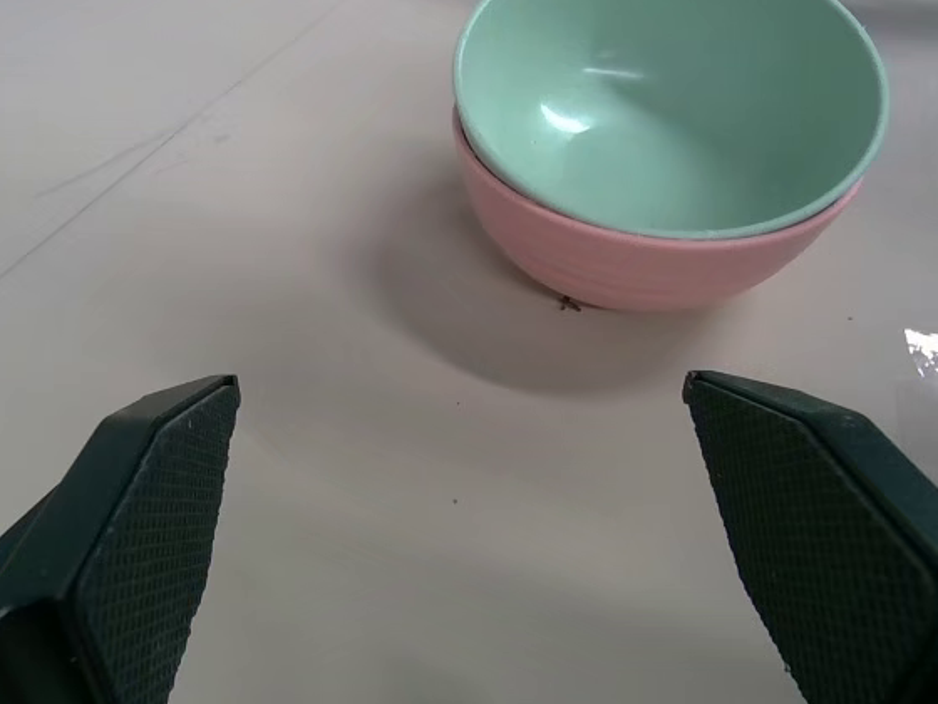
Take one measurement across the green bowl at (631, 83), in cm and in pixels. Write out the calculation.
Physical size: about 12.7 cm
Edges: (454, 67), (886, 108)
Size in the image = sqrt((886 - 454)^2 + (108 - 67)^2) = 434 px
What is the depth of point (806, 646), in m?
0.07
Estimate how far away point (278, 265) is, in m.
0.26
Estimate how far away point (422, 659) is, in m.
0.16
